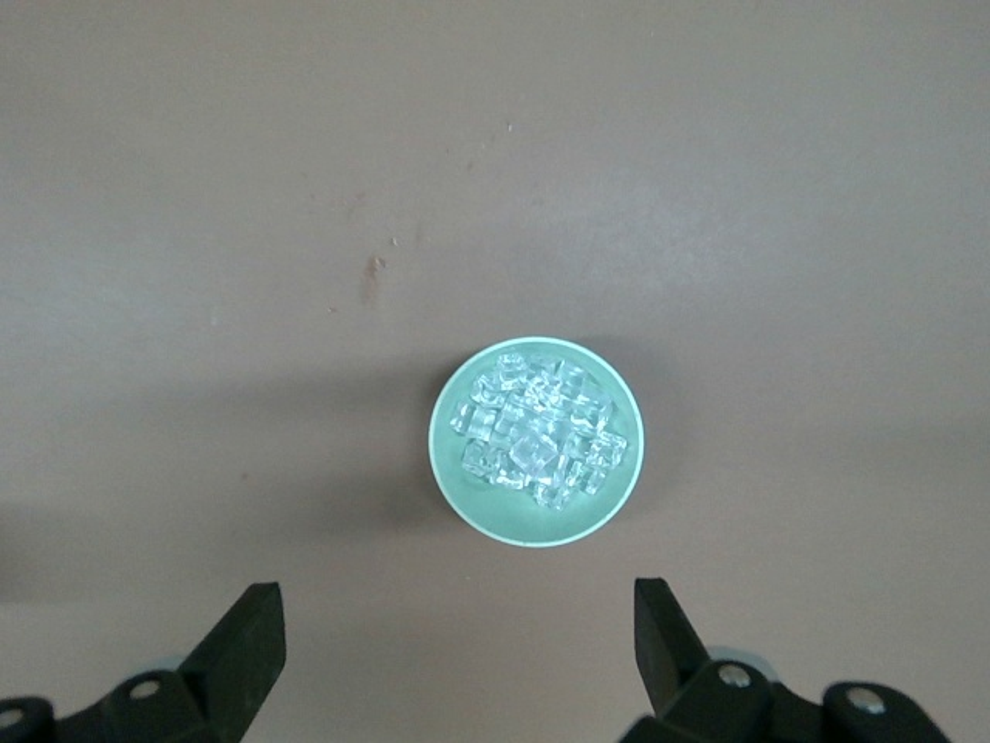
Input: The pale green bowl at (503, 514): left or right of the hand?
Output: right
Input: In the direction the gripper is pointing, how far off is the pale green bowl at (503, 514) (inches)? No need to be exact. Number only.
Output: 9
